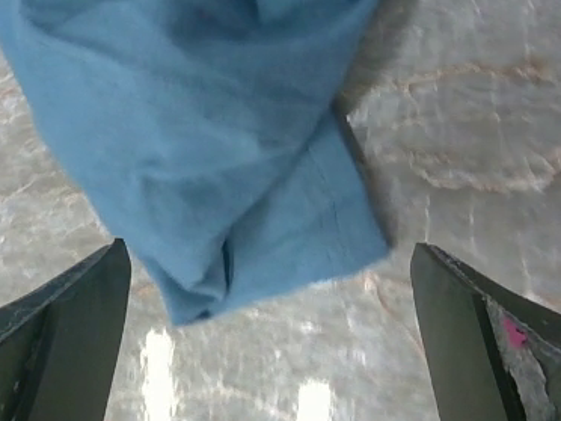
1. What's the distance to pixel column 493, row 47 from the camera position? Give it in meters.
0.159
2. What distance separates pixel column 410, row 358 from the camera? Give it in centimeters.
20.0
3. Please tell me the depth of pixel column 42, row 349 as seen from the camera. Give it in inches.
3.8
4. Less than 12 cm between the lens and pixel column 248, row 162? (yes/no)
no
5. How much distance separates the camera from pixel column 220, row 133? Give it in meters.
0.169
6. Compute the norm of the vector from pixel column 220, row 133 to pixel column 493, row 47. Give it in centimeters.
8.0
